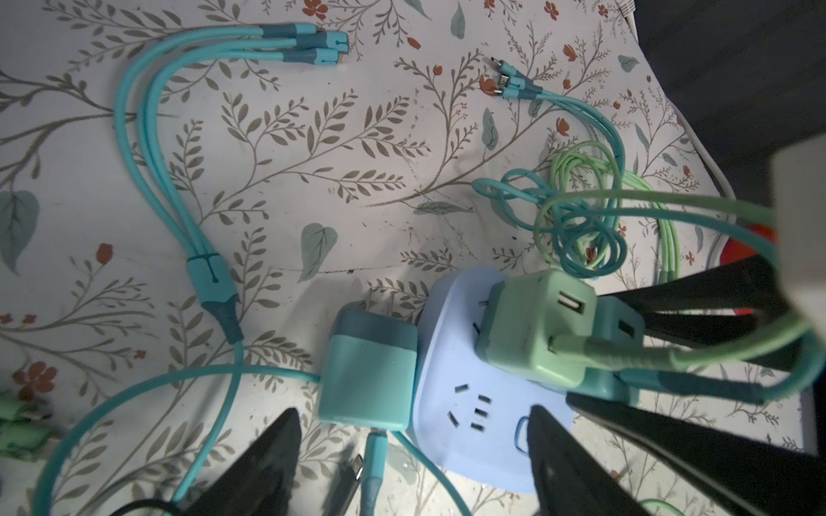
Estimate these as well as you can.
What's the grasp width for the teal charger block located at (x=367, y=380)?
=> 41 mm
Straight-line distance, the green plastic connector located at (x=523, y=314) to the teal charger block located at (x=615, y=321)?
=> 39 mm
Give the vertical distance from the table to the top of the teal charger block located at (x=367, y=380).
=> 36 mm
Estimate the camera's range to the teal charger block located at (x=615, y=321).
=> 122 mm
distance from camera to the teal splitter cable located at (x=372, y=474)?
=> 121 mm
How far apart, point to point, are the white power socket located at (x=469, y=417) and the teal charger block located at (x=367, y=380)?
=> 56 mm
